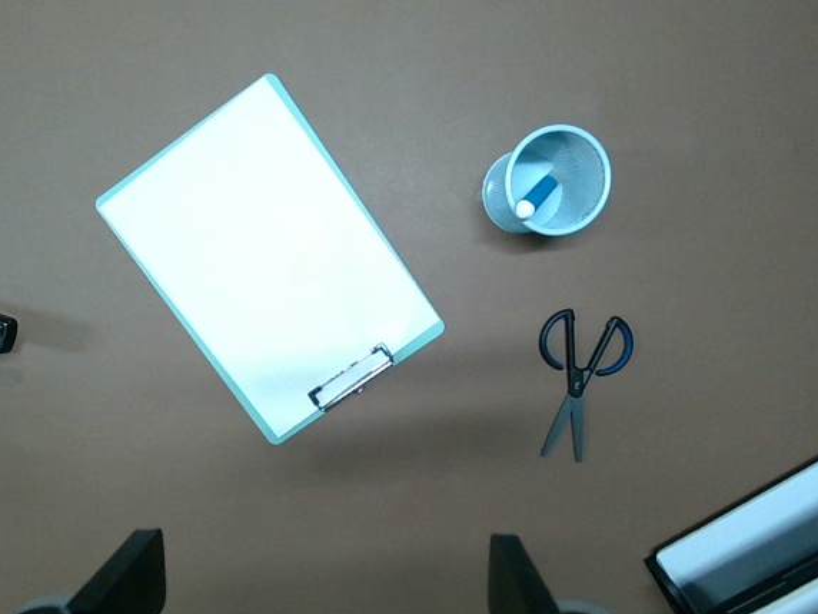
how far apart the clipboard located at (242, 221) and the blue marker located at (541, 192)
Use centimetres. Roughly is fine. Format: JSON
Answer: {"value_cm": 29}
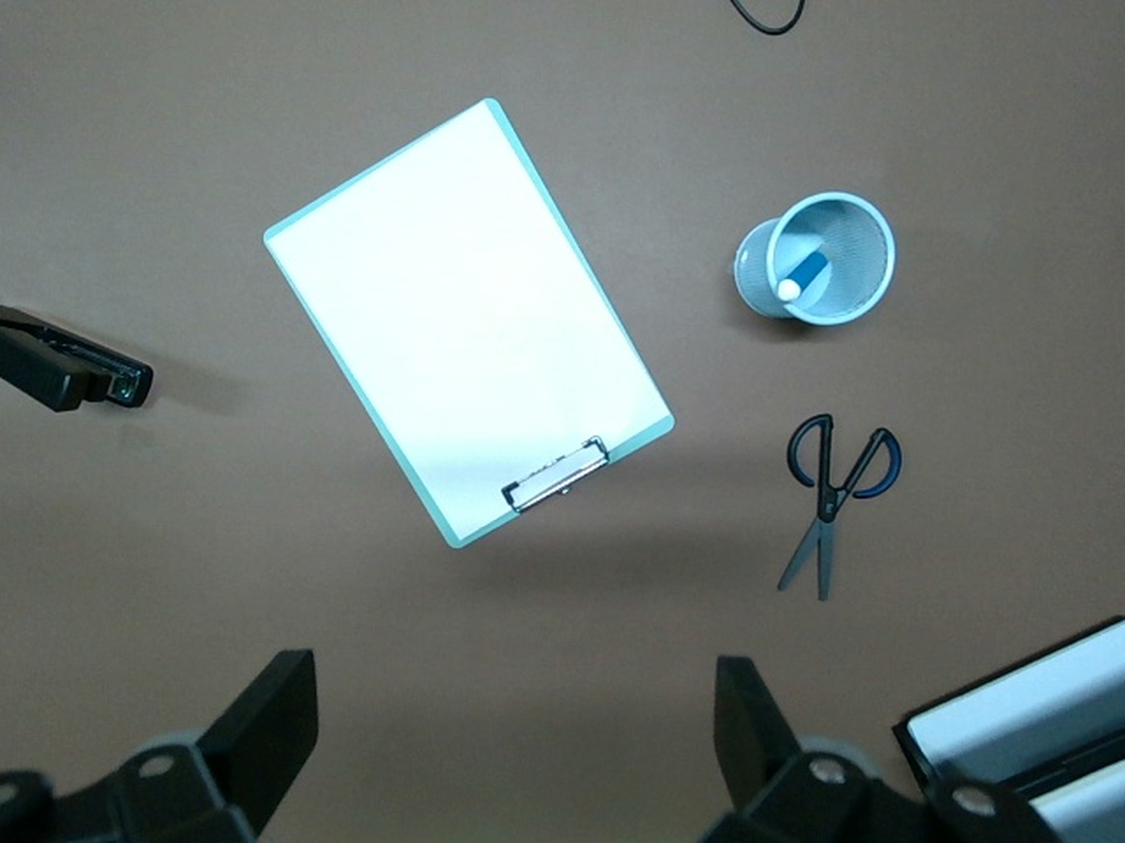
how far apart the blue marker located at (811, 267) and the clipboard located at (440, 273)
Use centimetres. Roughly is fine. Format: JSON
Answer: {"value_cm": 29}
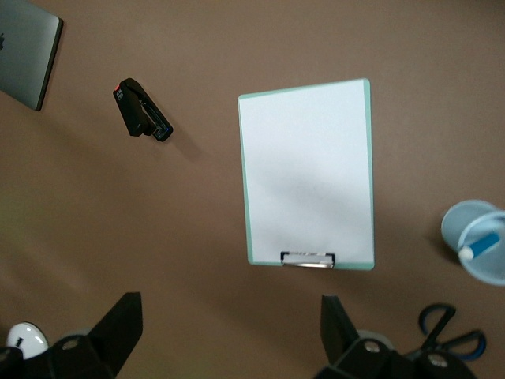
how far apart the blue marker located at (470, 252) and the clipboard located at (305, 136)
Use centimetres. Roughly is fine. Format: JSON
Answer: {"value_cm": 28}
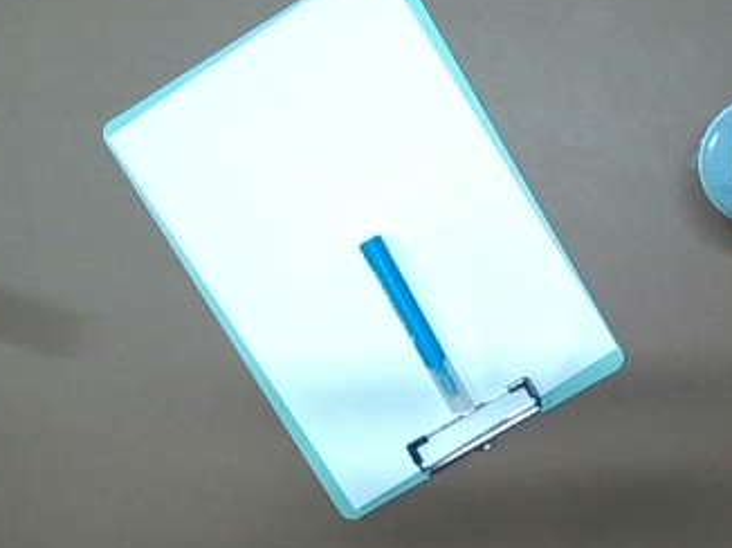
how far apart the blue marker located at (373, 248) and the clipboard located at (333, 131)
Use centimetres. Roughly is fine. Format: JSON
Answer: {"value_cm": 8}
